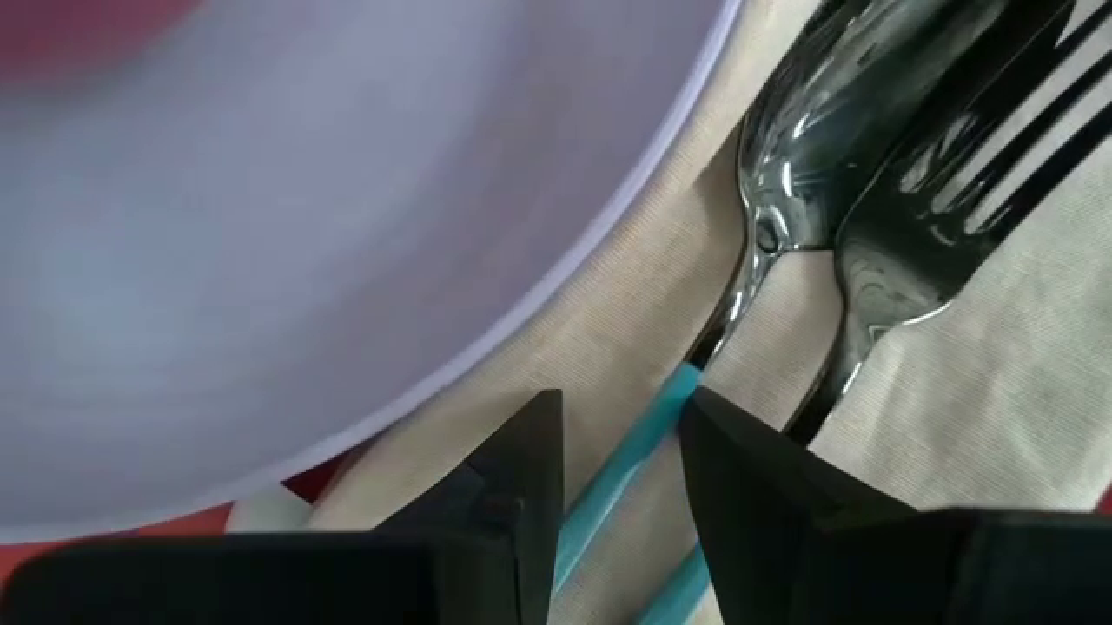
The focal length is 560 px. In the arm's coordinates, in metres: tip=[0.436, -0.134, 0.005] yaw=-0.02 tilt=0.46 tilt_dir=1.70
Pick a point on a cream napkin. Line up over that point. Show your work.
Cream napkin: pixel (970, 424)
Where the gripper would land: (622, 409)
Offset right in the image ≈ 0.063 m
Offset up in the image ≈ -0.003 m
Image right, in the arm's axes = (cos(yaw), sin(yaw)) = (cos(-0.02), sin(-0.02)) = (1.000, -0.020)
Image up, in the arm's axes = (-sin(yaw), cos(yaw)) = (0.020, 1.000)
Move = offset right × image right + offset up × image up = 0.063 × (1.000, -0.020) + (-0.003) × (0.020, 1.000) = (0.063, -0.004) m
New position = tip + move = (0.436, -0.134) + (0.063, -0.004) = (0.499, -0.138) m
Distance to move = √(0.063² + (-0.004)²) = 0.063 m
Lined up already (within 0.02 m)? 0.063 ≥ 0.02, so no
